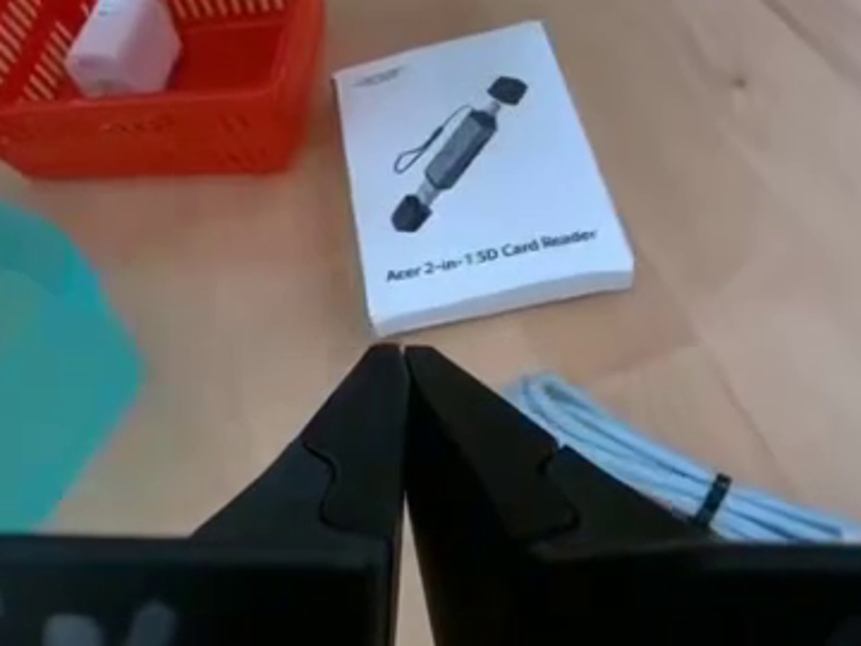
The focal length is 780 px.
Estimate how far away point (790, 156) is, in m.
0.26
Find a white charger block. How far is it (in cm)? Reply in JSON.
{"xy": [120, 37], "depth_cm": 31.6}
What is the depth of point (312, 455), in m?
0.07
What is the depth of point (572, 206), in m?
0.25
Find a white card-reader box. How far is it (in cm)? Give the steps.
Position in the image: (481, 171)
Edges: (353, 201), (592, 152)
Size in pixels = √((592 - 353)² + (201 - 152)²) = 244 px
True size ≈ 8.3 cm
Distance = focal length · true size / size in pixels = 780 · 8.3 / 244 = 26.5 cm
